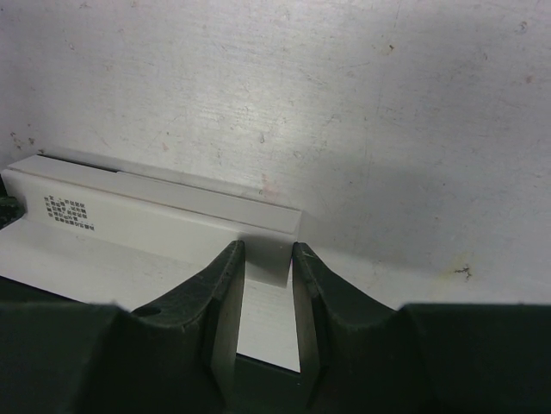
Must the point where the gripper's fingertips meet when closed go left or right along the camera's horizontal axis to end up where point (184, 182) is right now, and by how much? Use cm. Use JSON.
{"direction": "left", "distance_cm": 4.3}

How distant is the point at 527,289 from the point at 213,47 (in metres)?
0.18

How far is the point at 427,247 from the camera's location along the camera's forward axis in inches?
6.14

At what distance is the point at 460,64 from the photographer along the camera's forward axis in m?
0.12

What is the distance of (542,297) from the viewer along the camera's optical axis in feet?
0.50

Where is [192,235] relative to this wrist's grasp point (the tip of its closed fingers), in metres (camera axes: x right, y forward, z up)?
(-0.034, 0.004, 0.006)

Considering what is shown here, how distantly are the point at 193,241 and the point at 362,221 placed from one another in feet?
0.26

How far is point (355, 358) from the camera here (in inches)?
1.97

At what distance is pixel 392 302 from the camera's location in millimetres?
175

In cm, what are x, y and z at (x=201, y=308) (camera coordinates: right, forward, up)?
(-1.6, 7.4, -2.2)

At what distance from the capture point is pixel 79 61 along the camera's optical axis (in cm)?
15.8

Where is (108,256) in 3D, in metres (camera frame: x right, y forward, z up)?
(-0.105, 0.213, -0.032)

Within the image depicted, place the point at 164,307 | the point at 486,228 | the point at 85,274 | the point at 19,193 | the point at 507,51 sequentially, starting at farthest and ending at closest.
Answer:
the point at 85,274 > the point at 19,193 > the point at 486,228 > the point at 507,51 > the point at 164,307

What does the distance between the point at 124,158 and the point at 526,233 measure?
19.2 centimetres

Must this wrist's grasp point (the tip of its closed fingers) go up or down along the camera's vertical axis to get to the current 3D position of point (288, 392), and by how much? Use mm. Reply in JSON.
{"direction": "down", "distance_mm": 107}

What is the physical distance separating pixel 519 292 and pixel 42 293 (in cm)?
30.3

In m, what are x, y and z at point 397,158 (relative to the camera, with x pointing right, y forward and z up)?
(0.052, 0.142, 0.020)

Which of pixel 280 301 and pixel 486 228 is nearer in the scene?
pixel 486 228

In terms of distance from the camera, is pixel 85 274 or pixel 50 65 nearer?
pixel 50 65

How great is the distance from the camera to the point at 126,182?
0.17 meters

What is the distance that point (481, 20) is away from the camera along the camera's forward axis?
11.4 centimetres

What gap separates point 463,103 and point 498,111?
0.01 metres

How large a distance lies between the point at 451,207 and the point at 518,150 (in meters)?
0.03

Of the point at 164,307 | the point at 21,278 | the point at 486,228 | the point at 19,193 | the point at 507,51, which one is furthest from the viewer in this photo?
the point at 21,278

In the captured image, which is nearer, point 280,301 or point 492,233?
point 492,233

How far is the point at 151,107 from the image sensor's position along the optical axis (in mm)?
159

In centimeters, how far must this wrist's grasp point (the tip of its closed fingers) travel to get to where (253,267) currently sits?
1.2
